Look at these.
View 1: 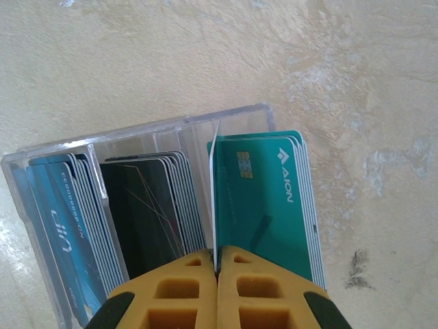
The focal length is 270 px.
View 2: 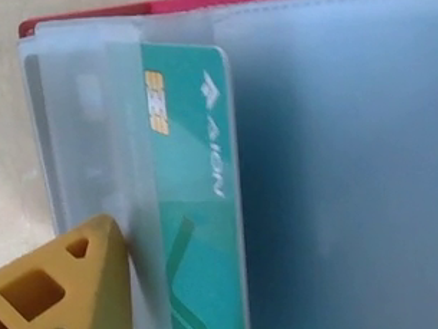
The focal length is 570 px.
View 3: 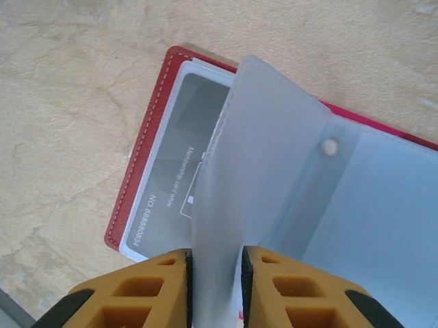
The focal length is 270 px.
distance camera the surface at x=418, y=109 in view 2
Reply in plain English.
Roughly 0.080 metres.
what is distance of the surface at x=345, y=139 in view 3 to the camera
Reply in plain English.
Somewhere near 0.100 metres.
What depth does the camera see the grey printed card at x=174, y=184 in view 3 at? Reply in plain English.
0.122 metres, roughly.
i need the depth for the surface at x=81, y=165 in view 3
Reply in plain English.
It's about 0.146 metres away.
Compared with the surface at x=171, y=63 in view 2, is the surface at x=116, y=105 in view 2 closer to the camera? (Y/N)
N
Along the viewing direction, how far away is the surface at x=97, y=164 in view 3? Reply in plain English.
I'd say 0.143 metres.
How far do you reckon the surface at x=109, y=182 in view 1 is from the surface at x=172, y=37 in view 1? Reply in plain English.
About 0.087 metres.
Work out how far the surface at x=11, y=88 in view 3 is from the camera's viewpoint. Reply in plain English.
Somewhere near 0.155 metres.
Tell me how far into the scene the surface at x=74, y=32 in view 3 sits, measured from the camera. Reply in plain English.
It's about 0.140 metres away.
